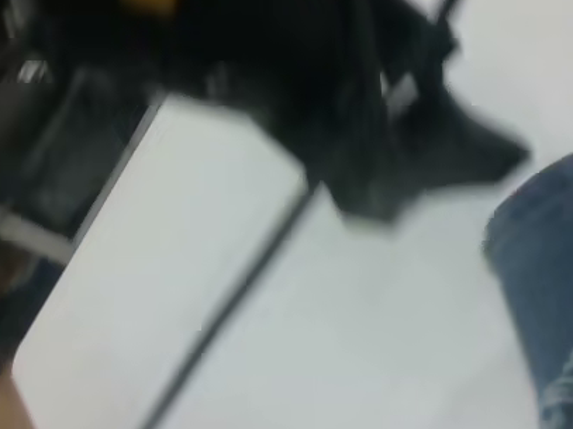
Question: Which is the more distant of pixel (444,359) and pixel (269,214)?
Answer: pixel (269,214)

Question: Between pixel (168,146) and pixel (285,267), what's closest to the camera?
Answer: pixel (285,267)

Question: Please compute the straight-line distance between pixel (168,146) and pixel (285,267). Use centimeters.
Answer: approximately 33.2 cm

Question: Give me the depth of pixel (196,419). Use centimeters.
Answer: approximately 66.0 cm

